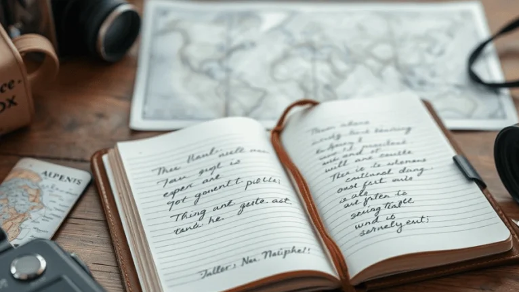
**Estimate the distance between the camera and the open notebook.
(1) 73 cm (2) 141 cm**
(1)

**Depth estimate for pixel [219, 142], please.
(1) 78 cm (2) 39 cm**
(1)

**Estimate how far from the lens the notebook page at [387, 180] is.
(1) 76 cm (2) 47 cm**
(1)

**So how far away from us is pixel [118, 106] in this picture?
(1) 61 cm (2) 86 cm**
(2)

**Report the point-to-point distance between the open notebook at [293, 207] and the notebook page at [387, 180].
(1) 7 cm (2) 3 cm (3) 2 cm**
(1)

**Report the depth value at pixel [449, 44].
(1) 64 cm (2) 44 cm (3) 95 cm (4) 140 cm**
(3)

